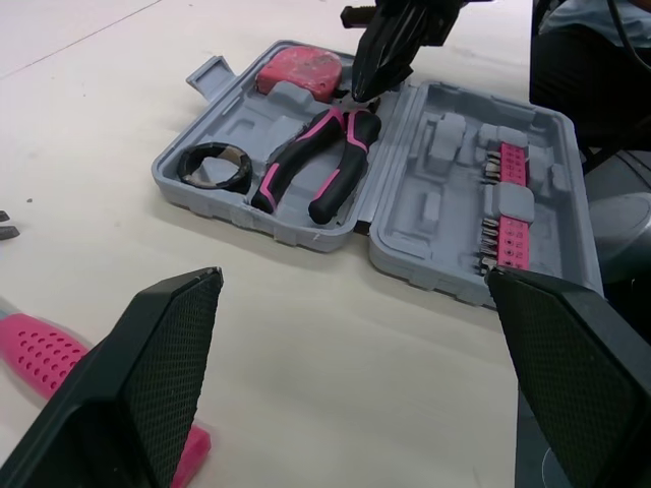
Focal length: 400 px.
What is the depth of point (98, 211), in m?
0.230
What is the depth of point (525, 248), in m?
0.216
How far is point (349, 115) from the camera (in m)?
0.271
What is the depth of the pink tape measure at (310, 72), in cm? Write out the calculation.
Actual size ≈ 6.2 cm
Edge pixels: (263, 66), (341, 77)
Size in the image = √((341 − 263)² + (77 − 66)²) = 79 px
Distance from the camera = focal length × actual size ÷ size in the image = 400 × 6.2 ÷ 79 = 31.4 cm
